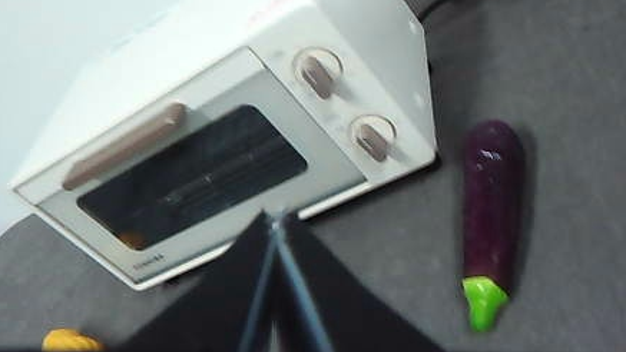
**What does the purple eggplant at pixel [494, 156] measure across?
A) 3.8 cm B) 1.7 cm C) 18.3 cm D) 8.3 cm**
A

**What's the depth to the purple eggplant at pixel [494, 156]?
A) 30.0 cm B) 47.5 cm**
B

